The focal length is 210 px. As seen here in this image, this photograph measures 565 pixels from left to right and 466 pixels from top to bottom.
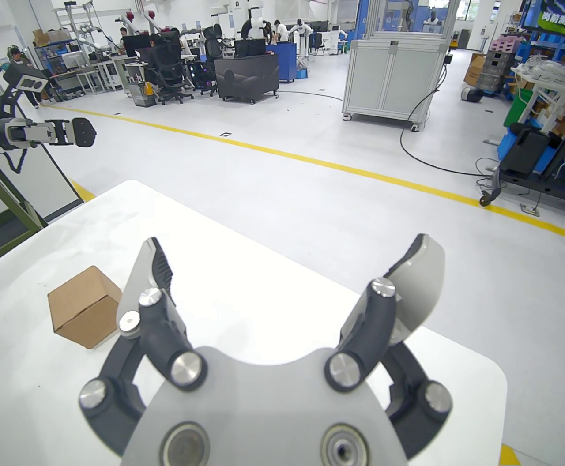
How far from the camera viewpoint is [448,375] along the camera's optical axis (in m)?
0.269

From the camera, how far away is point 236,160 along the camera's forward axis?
2.030 meters

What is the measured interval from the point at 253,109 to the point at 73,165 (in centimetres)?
237.3

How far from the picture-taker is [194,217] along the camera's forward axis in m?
0.541

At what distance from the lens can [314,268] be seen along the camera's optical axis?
1134 mm

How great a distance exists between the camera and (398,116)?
7.951 feet

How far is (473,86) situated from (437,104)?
140.8 centimetres

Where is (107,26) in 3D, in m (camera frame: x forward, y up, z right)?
(4.038, 4.218, -3.542)

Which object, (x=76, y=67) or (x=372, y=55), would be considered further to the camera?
(x=76, y=67)

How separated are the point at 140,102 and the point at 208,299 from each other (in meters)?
3.993

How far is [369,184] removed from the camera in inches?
65.71

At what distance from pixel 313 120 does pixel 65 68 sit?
4496 millimetres

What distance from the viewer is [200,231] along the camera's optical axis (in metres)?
0.506

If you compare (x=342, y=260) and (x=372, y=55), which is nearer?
(x=342, y=260)

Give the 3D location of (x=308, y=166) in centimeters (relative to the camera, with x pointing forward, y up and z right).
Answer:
(191.7, 52.5, 30.5)

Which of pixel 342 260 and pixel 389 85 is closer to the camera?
pixel 342 260

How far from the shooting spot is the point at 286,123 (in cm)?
270.0

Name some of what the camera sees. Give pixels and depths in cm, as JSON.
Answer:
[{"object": "carton", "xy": [84, 305], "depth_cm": 29.5}]
